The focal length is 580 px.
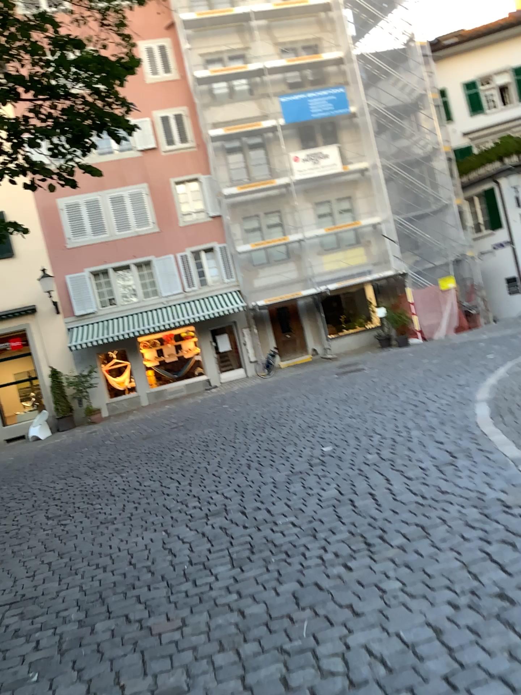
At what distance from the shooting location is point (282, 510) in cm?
459

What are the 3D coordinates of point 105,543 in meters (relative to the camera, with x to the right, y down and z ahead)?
(-1.24, 1.64, 4.67)

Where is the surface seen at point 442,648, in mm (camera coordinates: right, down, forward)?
(741, 1249, 2334)

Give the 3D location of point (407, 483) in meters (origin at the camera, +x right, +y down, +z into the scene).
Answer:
(1.18, 1.14, 4.59)

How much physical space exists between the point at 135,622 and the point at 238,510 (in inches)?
69.8

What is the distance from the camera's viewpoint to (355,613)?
109 inches

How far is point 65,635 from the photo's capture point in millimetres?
3131

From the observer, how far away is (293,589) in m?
3.16

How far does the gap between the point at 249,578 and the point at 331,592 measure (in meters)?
0.60

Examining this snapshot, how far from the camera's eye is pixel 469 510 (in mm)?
3758

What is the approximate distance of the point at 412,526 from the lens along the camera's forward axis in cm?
367

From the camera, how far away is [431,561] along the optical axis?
312cm

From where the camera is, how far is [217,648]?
8.91 feet

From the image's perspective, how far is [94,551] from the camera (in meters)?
4.52
